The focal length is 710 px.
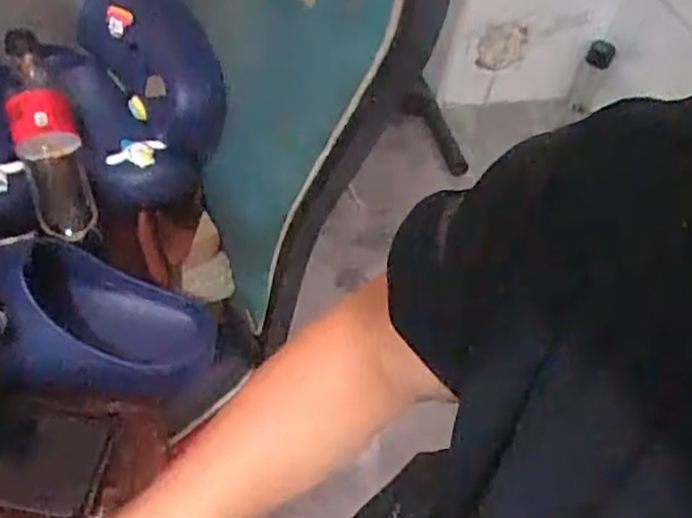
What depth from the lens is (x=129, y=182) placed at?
726 millimetres

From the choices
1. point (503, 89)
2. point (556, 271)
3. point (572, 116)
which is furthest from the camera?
point (572, 116)

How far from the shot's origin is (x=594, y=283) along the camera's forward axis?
0.894 feet

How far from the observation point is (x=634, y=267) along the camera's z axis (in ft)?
0.87

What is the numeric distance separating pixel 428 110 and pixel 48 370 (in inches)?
63.19

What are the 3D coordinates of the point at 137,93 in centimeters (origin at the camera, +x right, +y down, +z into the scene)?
(-20.9, -16.6, 70.2)

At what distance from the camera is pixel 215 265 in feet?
2.63

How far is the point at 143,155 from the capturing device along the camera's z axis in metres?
0.72

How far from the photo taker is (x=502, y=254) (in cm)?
28.9

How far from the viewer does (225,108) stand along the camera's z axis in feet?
2.54

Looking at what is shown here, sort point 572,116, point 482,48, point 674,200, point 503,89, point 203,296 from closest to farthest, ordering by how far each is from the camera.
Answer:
point 674,200 → point 203,296 → point 482,48 → point 503,89 → point 572,116

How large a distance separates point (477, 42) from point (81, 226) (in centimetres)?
146.3

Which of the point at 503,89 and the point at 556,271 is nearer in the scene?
the point at 556,271

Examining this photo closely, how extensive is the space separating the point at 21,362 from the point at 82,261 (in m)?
0.10

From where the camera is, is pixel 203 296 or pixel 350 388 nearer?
pixel 350 388

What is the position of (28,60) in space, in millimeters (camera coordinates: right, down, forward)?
(-332, -208, 729)

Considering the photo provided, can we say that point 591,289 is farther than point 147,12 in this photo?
No

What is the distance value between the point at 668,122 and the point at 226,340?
2.133 feet

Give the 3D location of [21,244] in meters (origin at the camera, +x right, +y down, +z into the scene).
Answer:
(-0.276, -0.013, 0.595)

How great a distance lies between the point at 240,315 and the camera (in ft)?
2.72

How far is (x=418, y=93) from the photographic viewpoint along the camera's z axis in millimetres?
1921

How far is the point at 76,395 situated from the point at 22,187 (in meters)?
0.23

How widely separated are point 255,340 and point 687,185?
2.117 feet
